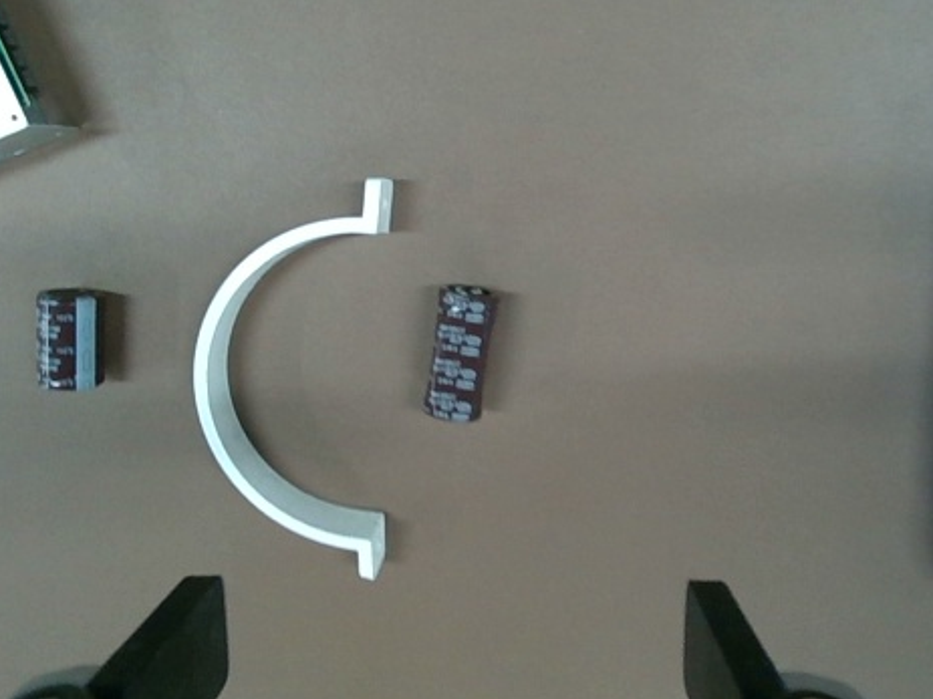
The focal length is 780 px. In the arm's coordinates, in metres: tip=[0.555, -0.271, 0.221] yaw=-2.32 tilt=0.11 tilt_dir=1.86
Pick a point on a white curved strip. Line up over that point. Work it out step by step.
White curved strip: pixel (333, 524)
Spot straight below the gripper: (508, 368)
Gap right in the picture ~ -0.090 m
Gap up in the picture ~ -0.078 m
Picture right, in the arm's axes = (cos(yaw), sin(yaw)) = (cos(-2.32), sin(-2.32)) = (-0.681, -0.732)
Picture up, in the arm's axes = (-sin(yaw), cos(yaw)) = (0.732, -0.681)
Move = gap right * picture right + gap up * picture up = -0.090 * (-0.681, -0.732) + (-0.078) * (0.732, -0.681) = (0.004, 0.119) m
New position = tip + move = (0.555, -0.271) + (0.004, 0.119) = (0.559, -0.152) m
Length of the move = sqrt(0.004**2 + 0.119**2) = 0.119 m
Already lined up (within 0.02 m)? 0.119 >= 0.02, so no
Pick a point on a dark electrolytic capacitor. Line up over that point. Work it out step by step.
Dark electrolytic capacitor: pixel (468, 309)
Spot straight below the gripper: (508, 368)
Gap right in the picture ~ -0.017 m
Gap up in the picture ~ 0.035 m
Picture right, in the arm's axes = (cos(yaw), sin(yaw)) = (cos(-2.32), sin(-2.32)) = (-0.681, -0.732)
Picture up, in the arm's axes = (-sin(yaw), cos(yaw)) = (0.732, -0.681)
Move = gap right * picture right + gap up * picture up = -0.017 * (-0.681, -0.732) + 0.035 * (0.732, -0.681) = (0.037, -0.011) m
New position = tip + move = (0.555, -0.271) + (0.037, -0.011) = (0.592, -0.282) m
Length of the move = sqrt(0.037**2 + (-0.011)**2) = 0.039 m
Already lined up (within 0.02 m)? 0.039 >= 0.02, so no
